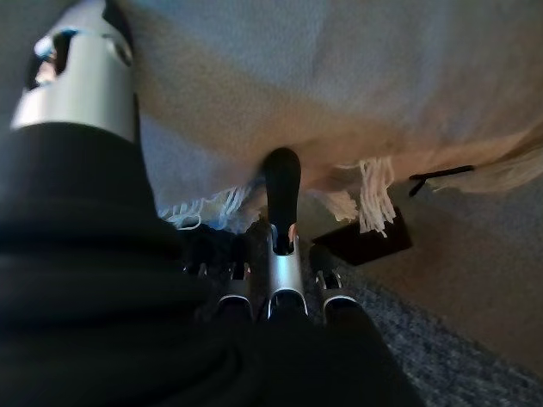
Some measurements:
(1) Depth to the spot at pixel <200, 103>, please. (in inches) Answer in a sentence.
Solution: The distance from the camera to the spot at pixel <200, 103> is 3.7 in.
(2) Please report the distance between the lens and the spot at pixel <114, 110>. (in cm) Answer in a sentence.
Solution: In camera coordinates, the spot at pixel <114, 110> has a depth of 5.4 cm.
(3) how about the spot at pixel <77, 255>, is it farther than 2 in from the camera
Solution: no
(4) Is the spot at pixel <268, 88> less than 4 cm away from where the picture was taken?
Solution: no
